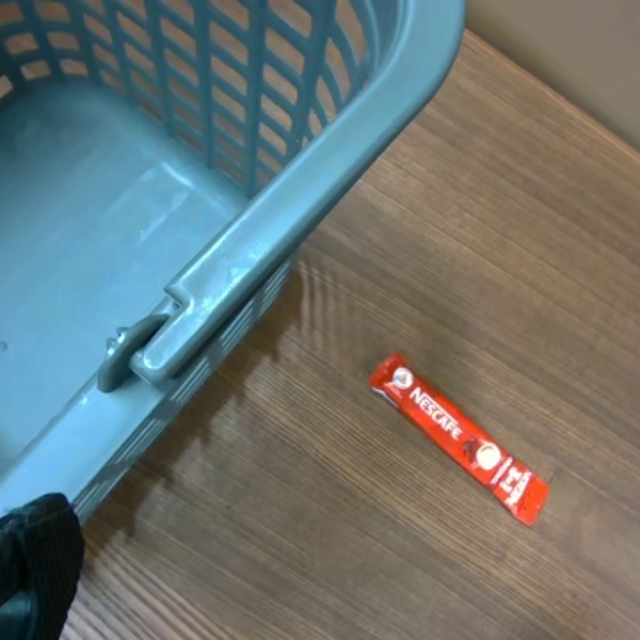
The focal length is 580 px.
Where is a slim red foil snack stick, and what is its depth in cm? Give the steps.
Location: (520, 489)
Edges: (381, 367), (540, 509)
Apparent size = √((540 - 381)² + (509 - 367)²) = 213 px
Real size ≈ 15.6 cm
Distance from the camera = focal length · real size / apparent size = 580 · 15.6 / 213 = 42.5 cm
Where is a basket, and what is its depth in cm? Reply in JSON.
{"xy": [80, 159], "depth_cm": 41.6}
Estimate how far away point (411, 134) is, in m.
0.49
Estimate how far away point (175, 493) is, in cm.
39.1
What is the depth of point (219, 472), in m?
0.40
